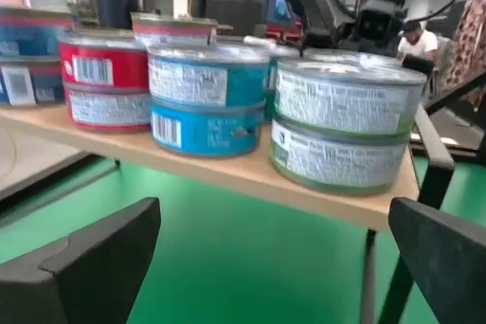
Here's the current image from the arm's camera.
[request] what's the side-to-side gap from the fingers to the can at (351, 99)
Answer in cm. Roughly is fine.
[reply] Something like 4 cm to the right.
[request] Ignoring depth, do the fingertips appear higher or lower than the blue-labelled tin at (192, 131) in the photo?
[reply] In the photo, the fingertips appear lower than the blue-labelled tin at (192, 131).
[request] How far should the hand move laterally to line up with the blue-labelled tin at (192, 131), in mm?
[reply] 47 mm to the left, more or less.
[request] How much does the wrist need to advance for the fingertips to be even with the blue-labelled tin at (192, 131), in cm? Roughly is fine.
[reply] Roughly 10 cm.
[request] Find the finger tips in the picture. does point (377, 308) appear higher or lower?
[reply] Point (377, 308) is lower in the picture.
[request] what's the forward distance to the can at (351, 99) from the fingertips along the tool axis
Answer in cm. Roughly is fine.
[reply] Something like 6 cm.
